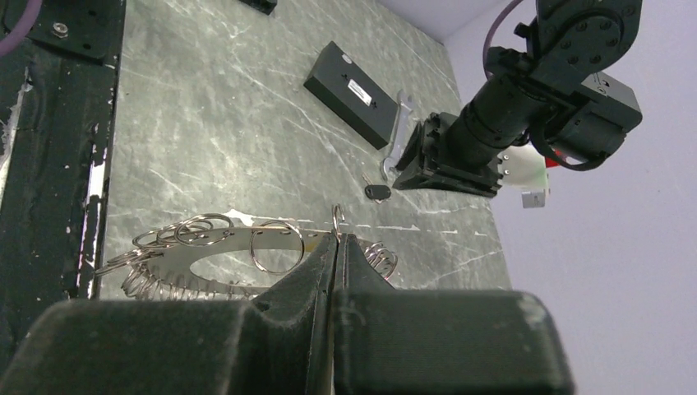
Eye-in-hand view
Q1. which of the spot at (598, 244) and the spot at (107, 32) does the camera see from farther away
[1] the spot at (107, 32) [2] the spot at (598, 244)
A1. [2] the spot at (598, 244)

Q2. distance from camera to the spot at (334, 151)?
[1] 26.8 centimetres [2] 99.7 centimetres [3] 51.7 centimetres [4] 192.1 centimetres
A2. [3] 51.7 centimetres

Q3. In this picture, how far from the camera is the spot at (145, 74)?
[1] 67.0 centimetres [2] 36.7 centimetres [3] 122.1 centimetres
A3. [2] 36.7 centimetres

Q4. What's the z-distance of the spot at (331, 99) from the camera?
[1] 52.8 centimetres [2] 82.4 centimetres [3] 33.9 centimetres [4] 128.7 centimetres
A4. [1] 52.8 centimetres

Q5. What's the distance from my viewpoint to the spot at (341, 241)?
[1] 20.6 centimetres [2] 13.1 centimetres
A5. [2] 13.1 centimetres

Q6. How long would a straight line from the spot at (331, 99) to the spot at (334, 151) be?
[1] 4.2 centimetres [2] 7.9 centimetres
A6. [2] 7.9 centimetres

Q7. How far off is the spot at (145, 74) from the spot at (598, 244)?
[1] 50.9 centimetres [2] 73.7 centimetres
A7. [2] 73.7 centimetres

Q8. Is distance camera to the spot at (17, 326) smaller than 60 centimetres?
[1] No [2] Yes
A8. [2] Yes

